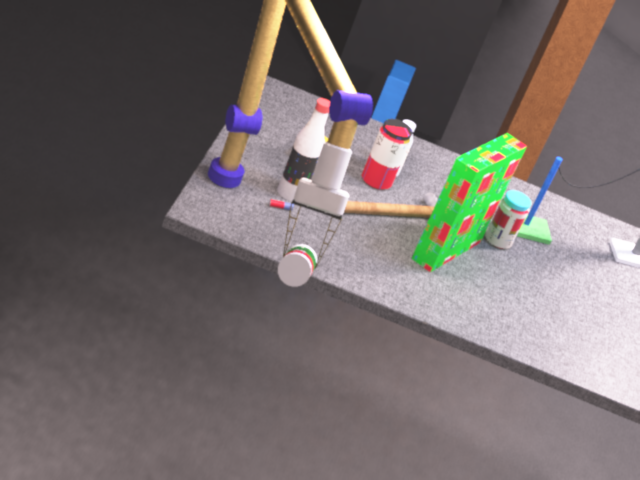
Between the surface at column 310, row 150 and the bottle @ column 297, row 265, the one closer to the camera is the bottle @ column 297, row 265.
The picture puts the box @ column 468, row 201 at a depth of 9 feet.
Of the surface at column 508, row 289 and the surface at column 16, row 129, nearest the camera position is the surface at column 508, row 289.
